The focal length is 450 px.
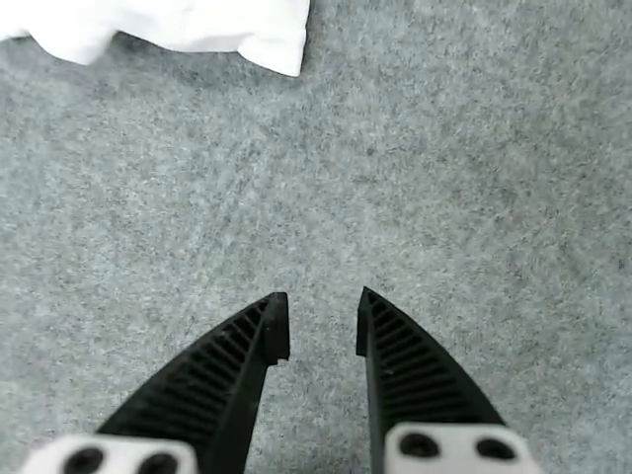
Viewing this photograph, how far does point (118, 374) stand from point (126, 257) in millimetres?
73

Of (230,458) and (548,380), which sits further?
(548,380)

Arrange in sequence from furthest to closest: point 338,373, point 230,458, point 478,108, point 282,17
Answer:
point 338,373, point 478,108, point 282,17, point 230,458

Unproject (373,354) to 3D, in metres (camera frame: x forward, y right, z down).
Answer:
(0.102, 0.016, 0.028)

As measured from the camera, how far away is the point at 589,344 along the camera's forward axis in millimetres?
255

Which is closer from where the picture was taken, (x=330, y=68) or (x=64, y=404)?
(x=330, y=68)

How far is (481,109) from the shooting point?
216mm

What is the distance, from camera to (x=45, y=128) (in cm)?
21.5

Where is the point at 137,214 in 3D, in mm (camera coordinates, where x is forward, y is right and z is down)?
(228, -84, -8)

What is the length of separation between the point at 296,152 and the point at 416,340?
13.2cm

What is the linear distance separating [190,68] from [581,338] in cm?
25.2

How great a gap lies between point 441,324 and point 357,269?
0.058m

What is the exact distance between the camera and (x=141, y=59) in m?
0.205

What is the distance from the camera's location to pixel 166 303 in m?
0.243

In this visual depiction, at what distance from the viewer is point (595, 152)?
22.4cm

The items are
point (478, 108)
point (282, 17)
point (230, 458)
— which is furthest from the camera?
point (478, 108)

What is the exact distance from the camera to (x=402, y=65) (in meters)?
0.209

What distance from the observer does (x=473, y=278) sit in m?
0.242

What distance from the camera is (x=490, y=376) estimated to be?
0.854 feet

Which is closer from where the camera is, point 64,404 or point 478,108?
point 478,108

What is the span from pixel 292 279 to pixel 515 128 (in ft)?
0.440

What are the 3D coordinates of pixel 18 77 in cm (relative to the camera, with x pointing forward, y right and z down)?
(20.8, -13.2, -7.1)

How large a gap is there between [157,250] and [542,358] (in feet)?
0.729
